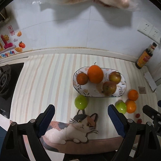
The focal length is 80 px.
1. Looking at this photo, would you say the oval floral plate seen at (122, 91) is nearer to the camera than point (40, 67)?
yes
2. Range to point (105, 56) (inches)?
Around 18.6 in.
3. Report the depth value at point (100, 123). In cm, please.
That's 29.1 cm.
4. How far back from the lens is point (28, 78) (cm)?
The camera is 38.0 cm from point (28, 78).
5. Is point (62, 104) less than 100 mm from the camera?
no
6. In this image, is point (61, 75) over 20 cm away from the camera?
yes
